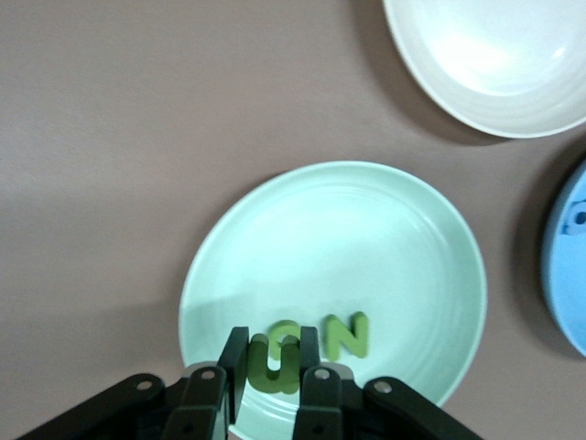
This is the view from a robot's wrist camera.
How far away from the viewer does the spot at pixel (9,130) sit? 19.5cm
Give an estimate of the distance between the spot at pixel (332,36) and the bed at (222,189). not visible
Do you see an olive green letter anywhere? yes
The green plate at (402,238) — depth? 23.8cm
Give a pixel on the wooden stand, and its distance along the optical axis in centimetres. not visible
